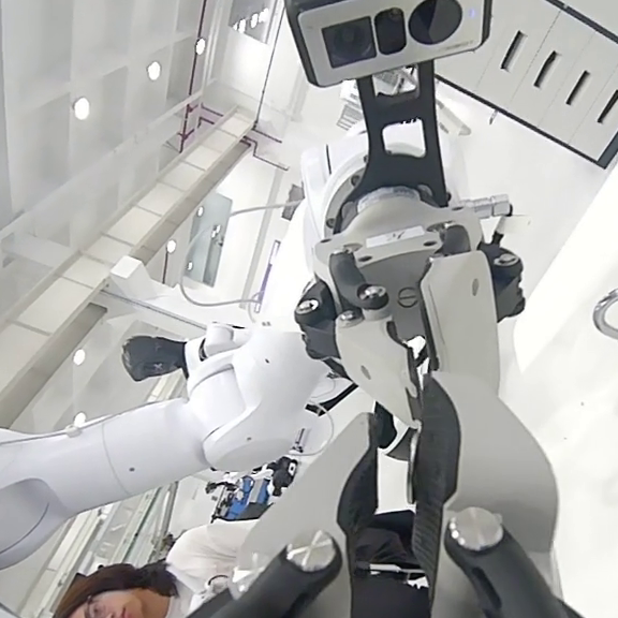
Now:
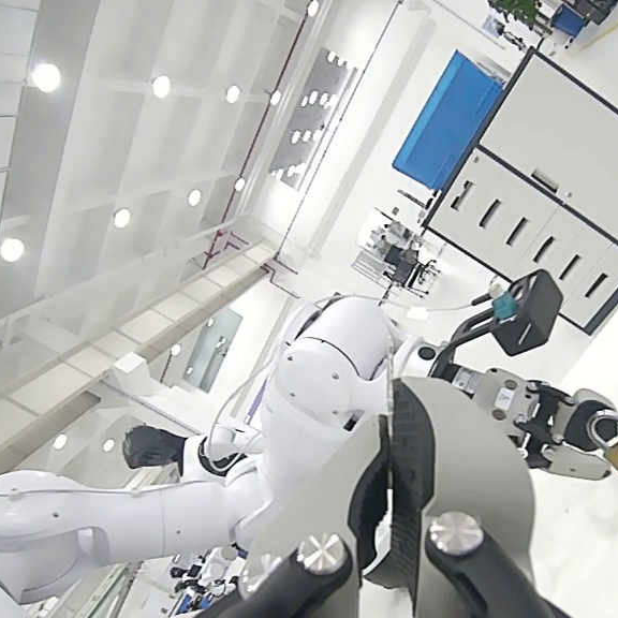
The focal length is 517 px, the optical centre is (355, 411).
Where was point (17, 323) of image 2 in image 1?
[4, 243]
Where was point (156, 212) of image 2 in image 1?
[116, 95]
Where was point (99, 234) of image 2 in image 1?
[62, 131]
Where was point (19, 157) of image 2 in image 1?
out of view
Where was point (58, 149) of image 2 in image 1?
out of view
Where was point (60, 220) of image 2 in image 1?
[18, 123]
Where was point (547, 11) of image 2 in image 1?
out of view
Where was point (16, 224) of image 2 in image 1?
out of view
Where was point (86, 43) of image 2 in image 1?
out of view
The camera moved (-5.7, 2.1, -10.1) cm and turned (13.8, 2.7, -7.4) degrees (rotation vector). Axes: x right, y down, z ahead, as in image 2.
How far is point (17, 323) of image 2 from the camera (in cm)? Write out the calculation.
Match in image 1: (4, 243)
Lens distortion: too large to triangulate
Depth ≈ 430.6 cm
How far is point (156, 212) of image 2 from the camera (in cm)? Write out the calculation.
Match in image 1: (116, 95)
Lens distortion: too large to triangulate
Depth ≈ 534.2 cm
